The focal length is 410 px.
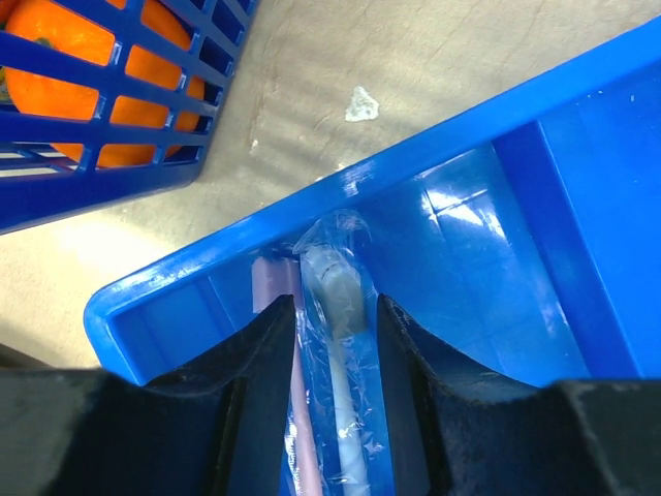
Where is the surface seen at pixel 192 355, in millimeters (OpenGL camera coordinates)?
(-65, -45, -179)

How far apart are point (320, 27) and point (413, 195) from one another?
0.095 meters

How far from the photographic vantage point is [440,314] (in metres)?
0.209

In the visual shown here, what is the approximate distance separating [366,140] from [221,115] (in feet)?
0.250

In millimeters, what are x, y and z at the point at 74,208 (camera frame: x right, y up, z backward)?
(-80, 14, -121)

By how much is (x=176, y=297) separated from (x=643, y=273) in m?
0.220

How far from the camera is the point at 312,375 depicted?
16.9 cm

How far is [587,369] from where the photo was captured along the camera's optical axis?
20.4 centimetres

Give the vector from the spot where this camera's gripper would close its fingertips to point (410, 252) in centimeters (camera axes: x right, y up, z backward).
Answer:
(3.8, 1.9, -5.7)

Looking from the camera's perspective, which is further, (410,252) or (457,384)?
(410,252)

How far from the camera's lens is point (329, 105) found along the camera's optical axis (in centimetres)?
20.4

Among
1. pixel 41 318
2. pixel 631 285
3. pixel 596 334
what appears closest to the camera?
pixel 596 334

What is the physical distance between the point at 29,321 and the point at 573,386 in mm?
295

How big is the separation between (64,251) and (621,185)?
0.970 ft

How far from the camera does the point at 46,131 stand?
9.8cm

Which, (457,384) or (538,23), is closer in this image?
(457,384)

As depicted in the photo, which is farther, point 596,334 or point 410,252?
point 410,252

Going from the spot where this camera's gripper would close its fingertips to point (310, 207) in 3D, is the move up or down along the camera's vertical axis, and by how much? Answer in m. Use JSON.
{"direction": "up", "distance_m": 0.032}

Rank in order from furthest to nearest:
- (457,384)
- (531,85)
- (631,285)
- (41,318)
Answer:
1. (41,318)
2. (631,285)
3. (531,85)
4. (457,384)

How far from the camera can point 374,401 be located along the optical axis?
172 mm

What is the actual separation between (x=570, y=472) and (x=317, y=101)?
0.200m

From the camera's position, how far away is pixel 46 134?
0.098 metres

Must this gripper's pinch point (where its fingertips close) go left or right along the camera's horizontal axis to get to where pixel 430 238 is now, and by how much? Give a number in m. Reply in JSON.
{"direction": "right", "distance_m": 0.047}

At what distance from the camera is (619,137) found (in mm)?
185

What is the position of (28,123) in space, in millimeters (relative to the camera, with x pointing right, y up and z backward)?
(-71, 30, -92)

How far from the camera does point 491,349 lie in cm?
20.9

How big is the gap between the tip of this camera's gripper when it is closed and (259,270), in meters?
0.056
